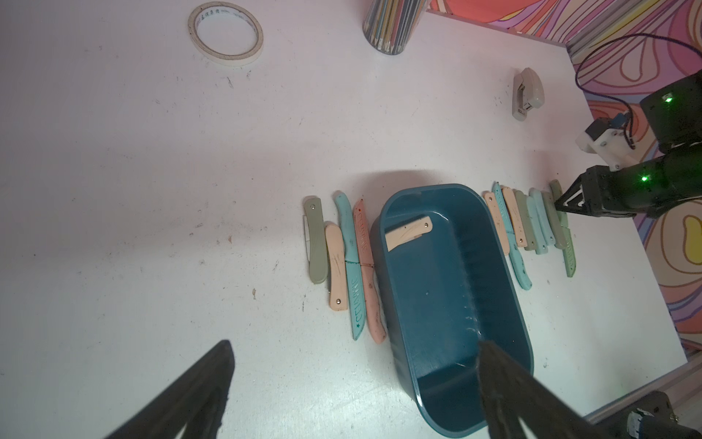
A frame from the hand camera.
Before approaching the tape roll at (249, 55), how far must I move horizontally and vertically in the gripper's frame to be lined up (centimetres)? left: 13.7 centimetres / up: 11.9 centimetres
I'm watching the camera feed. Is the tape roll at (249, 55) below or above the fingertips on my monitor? above
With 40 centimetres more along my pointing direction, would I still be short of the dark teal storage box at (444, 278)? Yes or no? no
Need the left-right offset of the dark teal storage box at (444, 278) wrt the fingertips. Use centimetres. right: 13.1 centimetres
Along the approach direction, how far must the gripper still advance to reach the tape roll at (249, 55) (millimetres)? about 326 millimetres
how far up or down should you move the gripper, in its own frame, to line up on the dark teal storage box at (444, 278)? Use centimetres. down: 14.0 centimetres
